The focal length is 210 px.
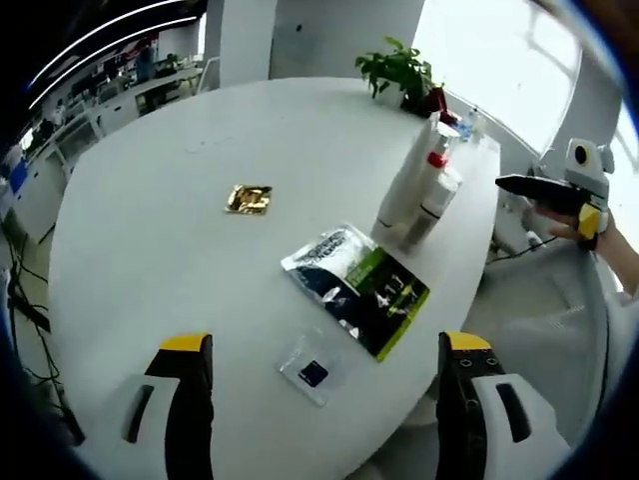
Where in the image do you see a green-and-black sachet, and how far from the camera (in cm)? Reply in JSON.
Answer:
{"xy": [356, 287], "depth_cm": 24.0}

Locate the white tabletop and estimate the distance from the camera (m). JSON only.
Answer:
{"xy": [150, 221], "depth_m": 0.251}

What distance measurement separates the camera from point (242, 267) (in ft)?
0.780

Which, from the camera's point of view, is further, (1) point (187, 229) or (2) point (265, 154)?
(2) point (265, 154)

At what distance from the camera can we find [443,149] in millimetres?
212

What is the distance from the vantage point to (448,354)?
72 mm

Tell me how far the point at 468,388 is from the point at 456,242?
0.331 metres

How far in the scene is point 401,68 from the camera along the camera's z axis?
0.627m

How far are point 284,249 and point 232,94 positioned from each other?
806 millimetres

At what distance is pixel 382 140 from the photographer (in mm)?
513

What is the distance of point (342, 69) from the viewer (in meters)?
2.095

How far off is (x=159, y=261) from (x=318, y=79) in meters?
1.264

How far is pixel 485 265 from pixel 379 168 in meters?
0.292

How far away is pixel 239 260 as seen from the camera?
0.796 feet

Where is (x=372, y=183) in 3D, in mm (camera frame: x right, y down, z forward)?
(92, -104, 377)

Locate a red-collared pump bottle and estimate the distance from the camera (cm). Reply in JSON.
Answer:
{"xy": [430, 201], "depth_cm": 21.7}

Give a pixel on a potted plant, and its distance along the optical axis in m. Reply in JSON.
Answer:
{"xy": [398, 74], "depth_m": 0.647}

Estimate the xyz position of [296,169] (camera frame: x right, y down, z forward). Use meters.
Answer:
(-0.050, -0.127, 0.368)

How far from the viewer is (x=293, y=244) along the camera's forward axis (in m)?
0.269

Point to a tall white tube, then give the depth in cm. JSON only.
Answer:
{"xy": [409, 181], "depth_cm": 21.0}

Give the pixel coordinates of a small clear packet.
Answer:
(314, 369)

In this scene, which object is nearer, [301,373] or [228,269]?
[301,373]

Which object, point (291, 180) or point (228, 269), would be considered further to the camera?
point (291, 180)
